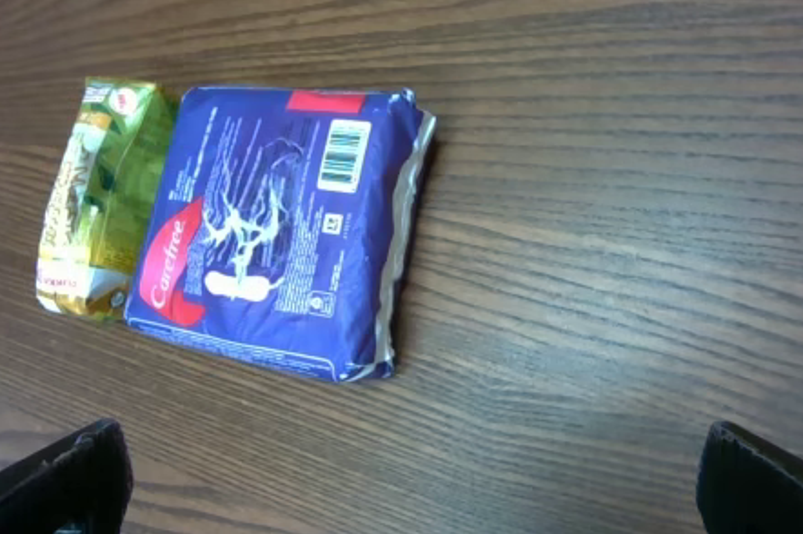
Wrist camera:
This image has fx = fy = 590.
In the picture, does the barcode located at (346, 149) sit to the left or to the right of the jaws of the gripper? left
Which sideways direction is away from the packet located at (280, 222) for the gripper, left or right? right
